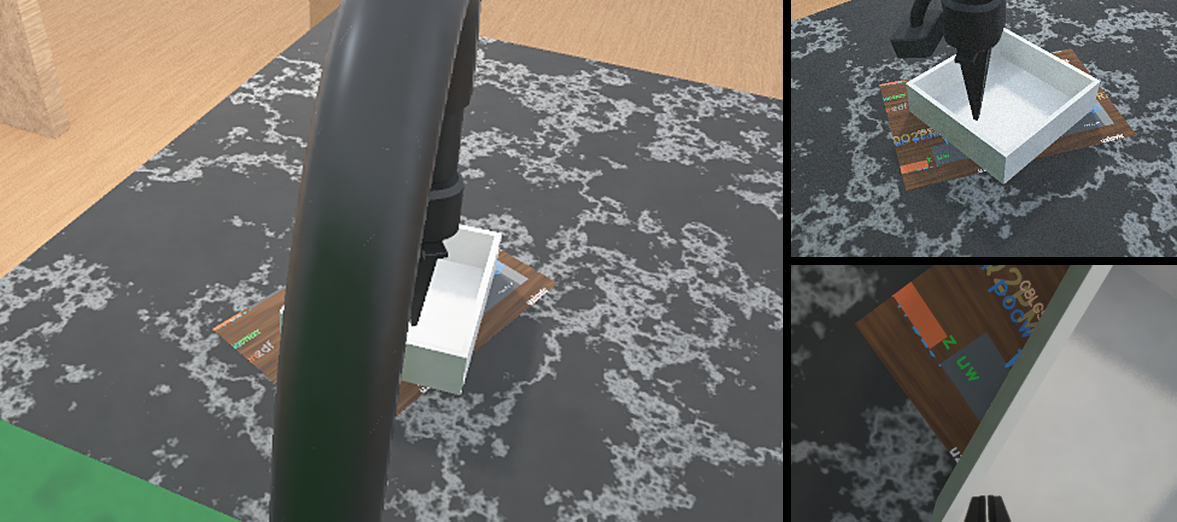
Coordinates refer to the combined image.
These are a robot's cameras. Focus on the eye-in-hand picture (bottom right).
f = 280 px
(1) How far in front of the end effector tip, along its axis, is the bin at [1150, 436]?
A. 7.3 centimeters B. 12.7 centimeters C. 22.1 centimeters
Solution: A.
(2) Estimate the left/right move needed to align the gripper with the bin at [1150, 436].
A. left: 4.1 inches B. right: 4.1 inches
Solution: B.
